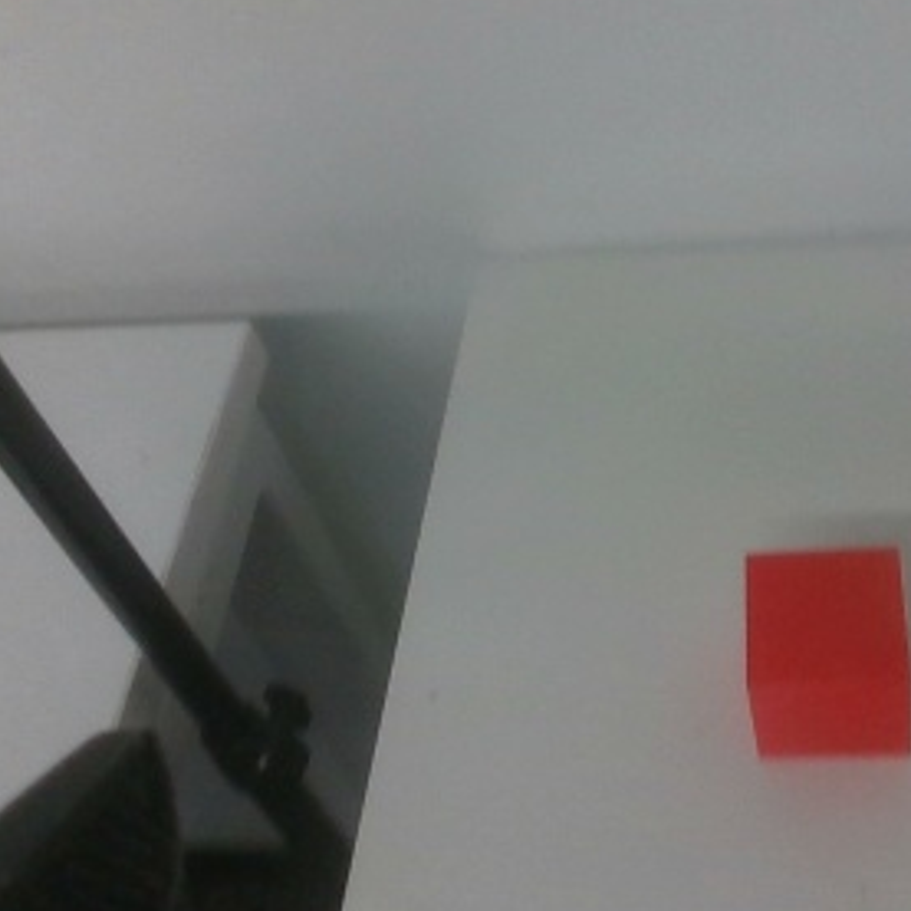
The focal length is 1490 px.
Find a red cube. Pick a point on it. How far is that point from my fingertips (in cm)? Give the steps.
Where the fingertips would meet: at (661, 799), depth ~ 11.9 cm
Red cube: at (830, 665), depth ~ 44.8 cm
Ahead = object depth - fingertip depth = 44.8 - 11.9 = 32.9 cm
Right of the fingertips ~ 6.1 cm
Down from the fingertips ~ 3.9 cm
Distance = sqrt(ahead**2 + right**2 + down**2) = sqrt(32.9**2 + 6.1**2 + 3.9**2) = 33.7 cm
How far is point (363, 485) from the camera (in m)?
0.800
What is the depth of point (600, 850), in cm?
47.8
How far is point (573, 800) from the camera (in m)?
0.490
